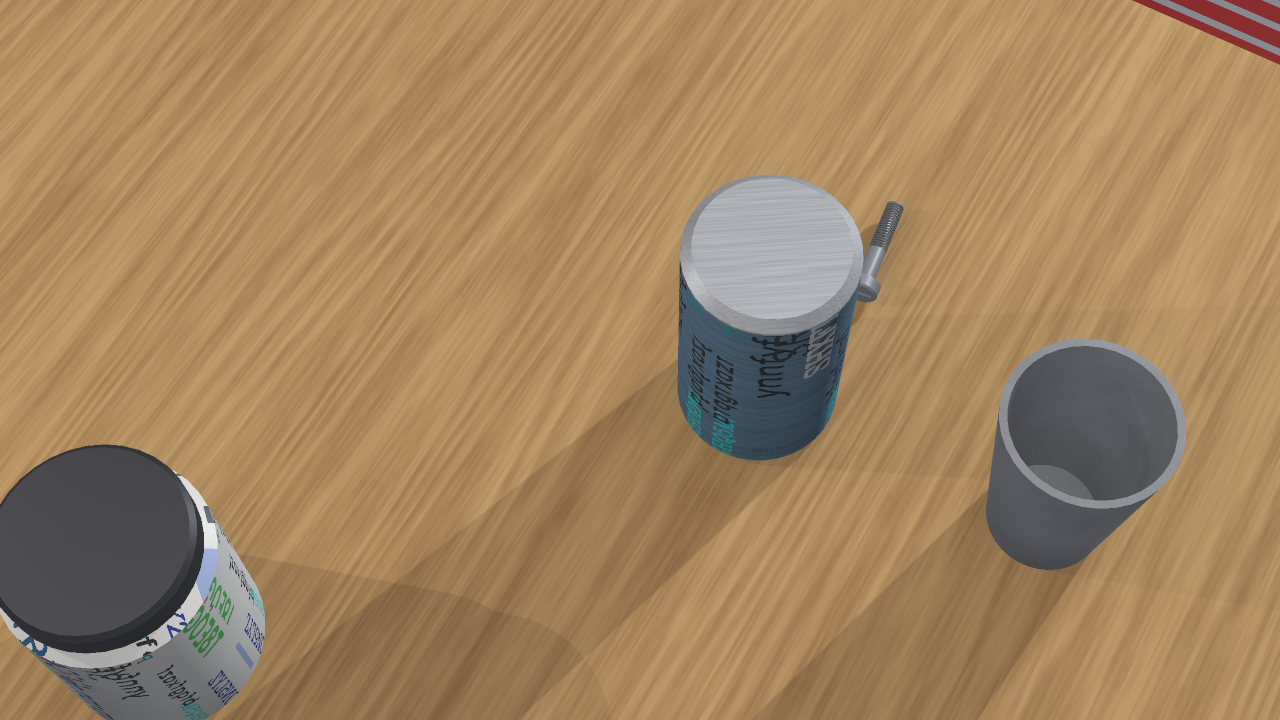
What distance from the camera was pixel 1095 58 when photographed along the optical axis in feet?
2.738

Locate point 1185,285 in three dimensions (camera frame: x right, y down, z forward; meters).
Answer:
(0.234, -0.032, 0.783)

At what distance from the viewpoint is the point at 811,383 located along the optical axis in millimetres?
689

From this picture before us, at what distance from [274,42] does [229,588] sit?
29.7cm

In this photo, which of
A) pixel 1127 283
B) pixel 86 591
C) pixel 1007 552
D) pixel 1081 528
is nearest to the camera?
pixel 86 591

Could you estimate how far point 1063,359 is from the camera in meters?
0.674

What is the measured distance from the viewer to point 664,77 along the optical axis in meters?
0.833

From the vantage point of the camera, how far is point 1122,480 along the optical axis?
0.706 m

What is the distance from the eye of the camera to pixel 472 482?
74.6 centimetres

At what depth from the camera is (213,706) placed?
693 millimetres

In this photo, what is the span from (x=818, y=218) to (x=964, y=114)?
0.193 m

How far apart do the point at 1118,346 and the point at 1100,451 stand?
6.4cm

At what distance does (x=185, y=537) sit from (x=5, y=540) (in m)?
0.061

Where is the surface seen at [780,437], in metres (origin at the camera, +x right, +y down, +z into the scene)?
(0.056, 0.031, 0.725)

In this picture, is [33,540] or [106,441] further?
[106,441]

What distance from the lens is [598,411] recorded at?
0.760 metres
